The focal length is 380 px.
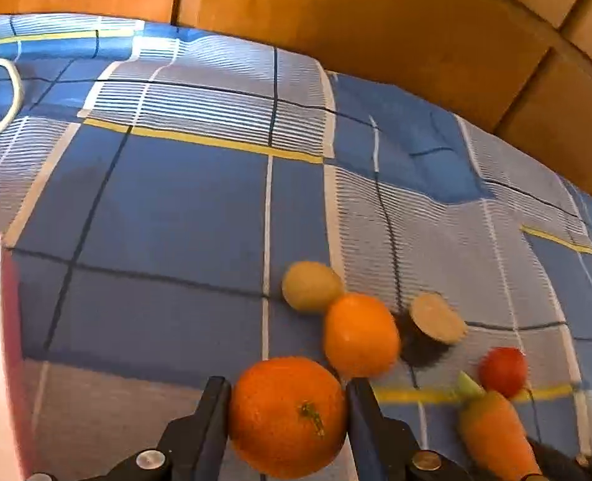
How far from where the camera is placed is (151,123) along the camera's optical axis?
0.236m

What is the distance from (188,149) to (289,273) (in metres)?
0.109

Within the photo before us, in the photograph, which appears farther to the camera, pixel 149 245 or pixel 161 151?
pixel 161 151

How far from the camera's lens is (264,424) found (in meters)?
0.095

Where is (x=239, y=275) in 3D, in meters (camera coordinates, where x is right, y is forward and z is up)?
(-0.028, 0.185, -0.017)

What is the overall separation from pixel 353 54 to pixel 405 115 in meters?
0.089

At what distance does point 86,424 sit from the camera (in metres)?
0.116

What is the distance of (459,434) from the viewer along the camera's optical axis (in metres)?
0.162

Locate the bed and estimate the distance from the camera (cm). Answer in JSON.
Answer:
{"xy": [166, 202], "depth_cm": 19.9}

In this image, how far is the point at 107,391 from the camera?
128 millimetres

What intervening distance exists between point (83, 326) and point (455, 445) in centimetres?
18.5

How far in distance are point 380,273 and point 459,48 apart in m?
0.288

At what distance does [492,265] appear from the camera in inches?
9.84

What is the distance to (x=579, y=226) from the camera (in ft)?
1.162

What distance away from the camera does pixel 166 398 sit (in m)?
0.136

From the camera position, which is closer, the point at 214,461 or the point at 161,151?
the point at 214,461

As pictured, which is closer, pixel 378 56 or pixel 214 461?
pixel 214 461

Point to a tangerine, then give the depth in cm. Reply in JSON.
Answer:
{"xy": [288, 416], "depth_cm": 9.5}

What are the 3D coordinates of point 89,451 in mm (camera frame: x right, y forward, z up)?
(-77, 110, -76)
